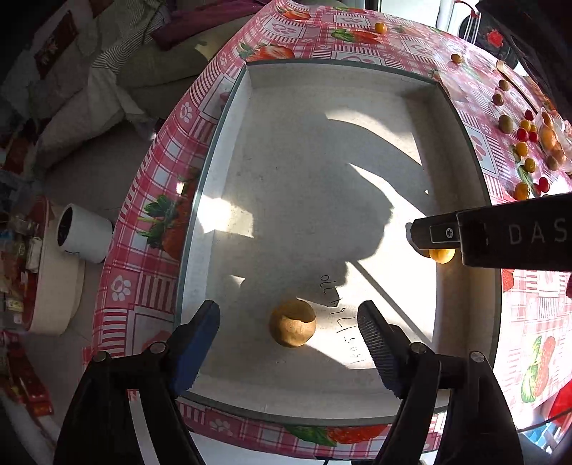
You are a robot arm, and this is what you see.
1. Is the breadth of the brown fruit located at 292,323 smaller than 5.8 cm? Answer in JSON.
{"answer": true}
2. Guess how far the brown fruit located at 292,323 is from the lens. Measure in centimetres. A rough figure will do. Answer in JSON.
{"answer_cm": 11}
3. How far away does the white tray located at 321,178 sit from the point where this was shot (centimetres)? A rough figure will do. Answer in JSON.
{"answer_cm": 16}
